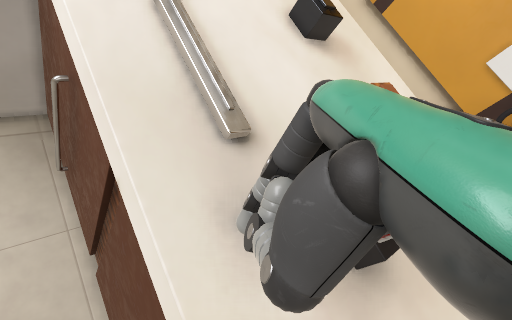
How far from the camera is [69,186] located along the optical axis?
3.097 feet

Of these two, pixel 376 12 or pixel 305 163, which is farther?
pixel 376 12

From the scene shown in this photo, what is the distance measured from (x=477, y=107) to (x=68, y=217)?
1309 millimetres

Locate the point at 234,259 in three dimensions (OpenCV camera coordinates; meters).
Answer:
(-0.017, 0.077, 0.221)

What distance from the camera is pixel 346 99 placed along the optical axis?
0.119 metres

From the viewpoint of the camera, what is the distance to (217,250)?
0.218 metres

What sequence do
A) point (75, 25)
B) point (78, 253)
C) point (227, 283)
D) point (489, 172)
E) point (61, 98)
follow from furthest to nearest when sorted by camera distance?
point (78, 253) > point (61, 98) > point (75, 25) > point (227, 283) > point (489, 172)

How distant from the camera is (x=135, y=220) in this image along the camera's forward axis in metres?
0.223

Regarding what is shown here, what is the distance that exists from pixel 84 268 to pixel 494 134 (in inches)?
43.06

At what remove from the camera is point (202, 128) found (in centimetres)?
27.3

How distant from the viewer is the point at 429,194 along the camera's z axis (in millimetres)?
71

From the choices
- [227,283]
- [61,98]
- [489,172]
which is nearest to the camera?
[489,172]

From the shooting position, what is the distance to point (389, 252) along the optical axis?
0.256 meters

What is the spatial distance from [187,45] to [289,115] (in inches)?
5.59

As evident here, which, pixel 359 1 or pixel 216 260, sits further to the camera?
pixel 359 1

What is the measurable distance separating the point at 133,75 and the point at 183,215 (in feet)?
0.470

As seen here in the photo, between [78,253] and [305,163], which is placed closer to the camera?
[305,163]

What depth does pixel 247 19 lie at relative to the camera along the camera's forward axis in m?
0.427

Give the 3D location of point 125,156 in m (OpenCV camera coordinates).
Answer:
(-0.101, -0.003, 0.221)

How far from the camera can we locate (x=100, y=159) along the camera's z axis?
51.4 cm

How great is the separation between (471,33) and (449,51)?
6.2cm

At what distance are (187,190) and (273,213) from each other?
9.6 centimetres

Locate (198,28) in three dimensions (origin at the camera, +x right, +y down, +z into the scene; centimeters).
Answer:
(-7.2, -16.4, 35.5)
